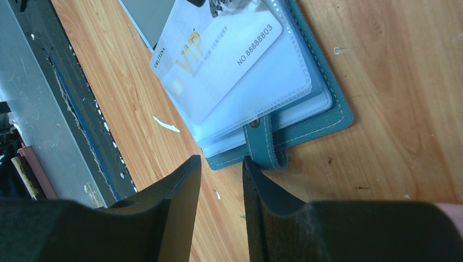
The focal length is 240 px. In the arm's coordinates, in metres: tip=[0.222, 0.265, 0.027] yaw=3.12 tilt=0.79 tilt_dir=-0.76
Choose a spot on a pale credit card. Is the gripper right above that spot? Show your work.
Pale credit card: at (211, 46)
Where the gripper would land: (223, 158)
Offset right in the picture ≈ 0.000 m
Offset up in the picture ≈ 0.068 m
Picture right, in the arm's axes = (cos(yaw), sin(yaw)) = (cos(3.12), sin(3.12)) = (-1.000, 0.022)
Picture up, in the arm's axes = (-sin(yaw), cos(yaw)) = (-0.022, -1.000)
Move = offset right * picture right + offset up * picture up = 0.000 * (-1.000, 0.022) + 0.068 * (-0.022, -1.000) = (-0.001, -0.068) m
New position = tip + move = (0.222, 0.265) + (-0.001, -0.068) = (0.221, 0.197) m
Length of the move = sqrt((-0.001)^2 + (-0.068)^2) = 0.068 m
Lined up (within 0.02 m)? 0.068 >= 0.02, so no
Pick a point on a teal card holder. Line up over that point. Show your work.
Teal card holder: at (267, 144)
Where the gripper would land: (223, 158)
Offset right in the picture ≈ 0.035 m
Offset up in the picture ≈ 0.023 m
Picture right, in the arm's axes = (cos(yaw), sin(yaw)) = (cos(3.12), sin(3.12)) = (-1.000, 0.022)
Picture up, in the arm's axes = (-sin(yaw), cos(yaw)) = (-0.022, -1.000)
Move = offset right * picture right + offset up * picture up = 0.035 * (-1.000, 0.022) + 0.023 * (-0.022, -1.000) = (-0.036, -0.022) m
New position = tip + move = (0.222, 0.265) + (-0.036, -0.022) = (0.186, 0.243) m
Length of the move = sqrt((-0.036)^2 + (-0.022)^2) = 0.042 m
Lined up already (within 0.02 m)? 0.042 >= 0.02, so no
